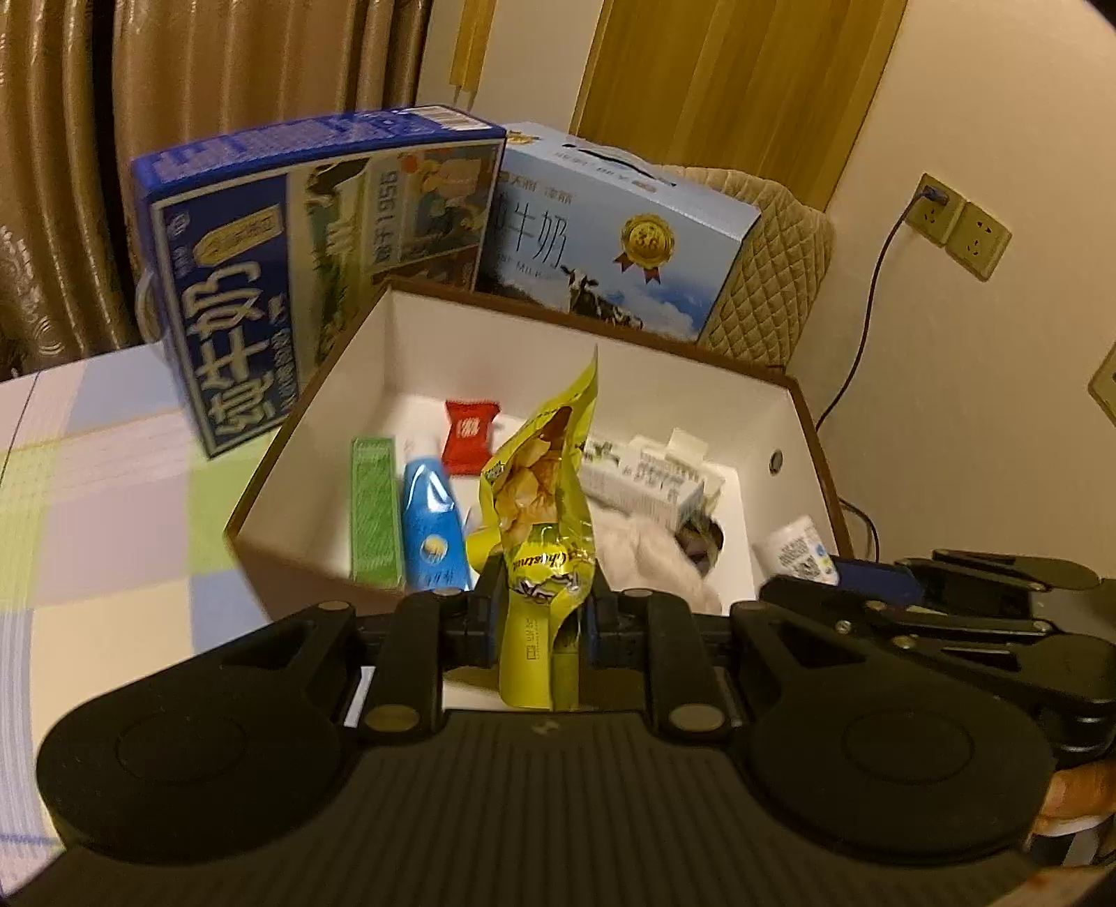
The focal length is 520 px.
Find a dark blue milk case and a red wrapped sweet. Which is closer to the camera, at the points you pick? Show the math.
Dark blue milk case: pixel (300, 266), depth ≈ 31.5 cm
Red wrapped sweet: pixel (473, 437), depth ≈ 40.4 cm
Comparison: 31.5 < 40.4
Closer: dark blue milk case
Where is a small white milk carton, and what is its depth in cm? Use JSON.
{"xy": [642, 482], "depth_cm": 36.6}
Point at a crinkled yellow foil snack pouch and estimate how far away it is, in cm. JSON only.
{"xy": [541, 531], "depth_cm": 14.1}
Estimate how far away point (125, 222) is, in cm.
90.3
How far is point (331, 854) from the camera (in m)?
0.036
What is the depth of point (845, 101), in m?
0.567
